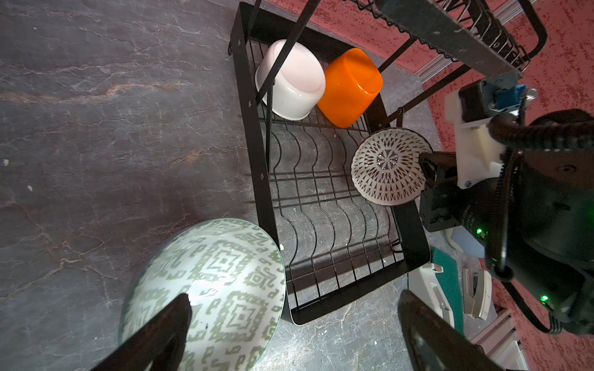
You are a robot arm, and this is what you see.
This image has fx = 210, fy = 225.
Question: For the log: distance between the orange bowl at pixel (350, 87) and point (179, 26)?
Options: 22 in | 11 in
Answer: 11 in

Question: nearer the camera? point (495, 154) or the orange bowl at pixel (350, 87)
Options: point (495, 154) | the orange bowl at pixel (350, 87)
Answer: point (495, 154)

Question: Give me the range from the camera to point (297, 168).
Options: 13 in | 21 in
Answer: 13 in

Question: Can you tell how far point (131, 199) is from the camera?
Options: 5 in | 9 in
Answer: 9 in

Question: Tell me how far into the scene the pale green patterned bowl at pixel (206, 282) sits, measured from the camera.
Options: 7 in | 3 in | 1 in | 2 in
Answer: 7 in

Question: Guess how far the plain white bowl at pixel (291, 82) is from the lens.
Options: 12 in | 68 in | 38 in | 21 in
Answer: 12 in

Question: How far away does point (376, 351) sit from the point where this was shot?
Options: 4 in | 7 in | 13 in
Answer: 13 in

